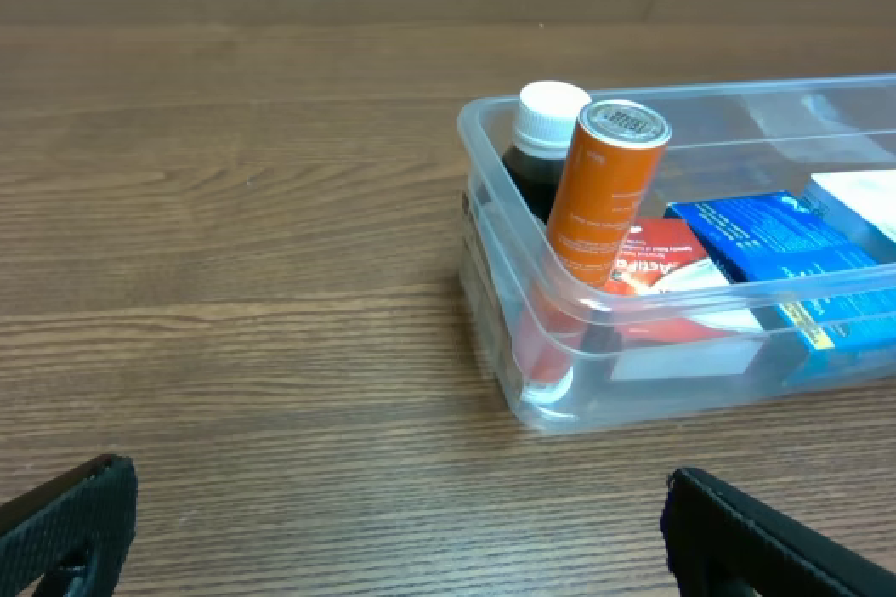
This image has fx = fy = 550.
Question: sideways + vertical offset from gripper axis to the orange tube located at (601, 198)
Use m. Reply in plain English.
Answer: The alignment correction needed for the orange tube located at (601, 198) in the end effector's frame is 0.065 m to the right and 0.022 m up.

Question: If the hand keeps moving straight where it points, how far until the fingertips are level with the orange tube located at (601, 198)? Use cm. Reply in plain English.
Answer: The axial distance from the jaws to the orange tube located at (601, 198) is 10.0 cm.

